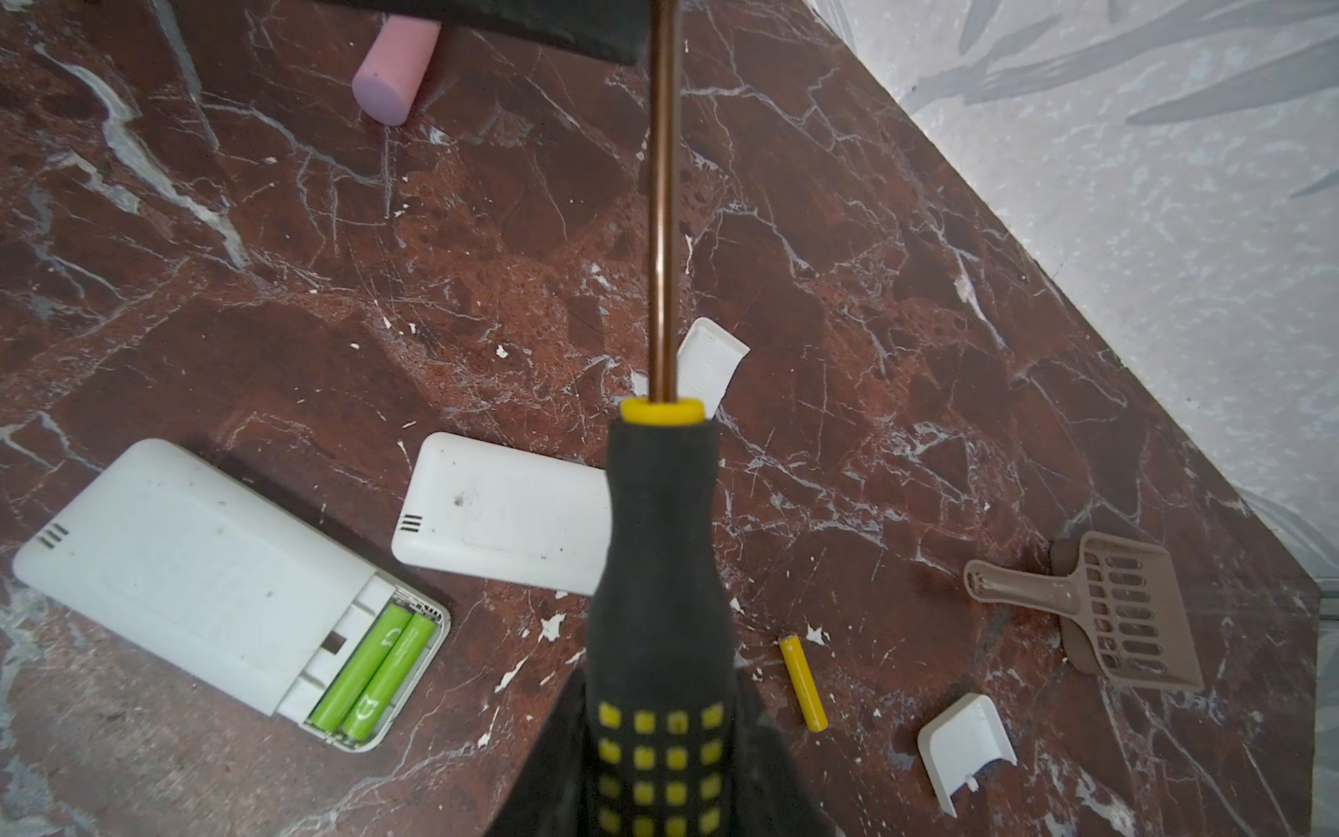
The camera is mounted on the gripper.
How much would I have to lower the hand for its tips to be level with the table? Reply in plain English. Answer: To bring its tips level with the table, the hand must descend 0.134 m.
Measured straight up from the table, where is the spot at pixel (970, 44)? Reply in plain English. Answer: The spot at pixel (970, 44) is 0.046 m above the table.
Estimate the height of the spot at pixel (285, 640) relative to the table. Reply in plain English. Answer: Relative to the table, the height of the spot at pixel (285, 640) is 0.018 m.
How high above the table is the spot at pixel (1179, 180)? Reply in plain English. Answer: Relative to the table, the height of the spot at pixel (1179, 180) is 0.084 m.
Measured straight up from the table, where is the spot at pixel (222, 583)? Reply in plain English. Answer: The spot at pixel (222, 583) is 0.019 m above the table.
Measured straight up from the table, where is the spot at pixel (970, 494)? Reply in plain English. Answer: Relative to the table, the height of the spot at pixel (970, 494) is 0.000 m.
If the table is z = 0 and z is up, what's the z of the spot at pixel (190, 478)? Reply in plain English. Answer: The spot at pixel (190, 478) is 0.017 m above the table.
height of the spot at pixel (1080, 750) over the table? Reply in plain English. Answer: The spot at pixel (1080, 750) is 0.000 m above the table.
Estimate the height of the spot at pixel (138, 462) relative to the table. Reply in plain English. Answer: The spot at pixel (138, 462) is 0.017 m above the table.
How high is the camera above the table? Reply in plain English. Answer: The camera is 0.233 m above the table.
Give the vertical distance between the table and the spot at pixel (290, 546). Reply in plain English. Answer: The spot at pixel (290, 546) is 0.018 m above the table.
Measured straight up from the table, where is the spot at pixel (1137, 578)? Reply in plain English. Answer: Measured up from the table, the spot at pixel (1137, 578) is at 0.016 m.
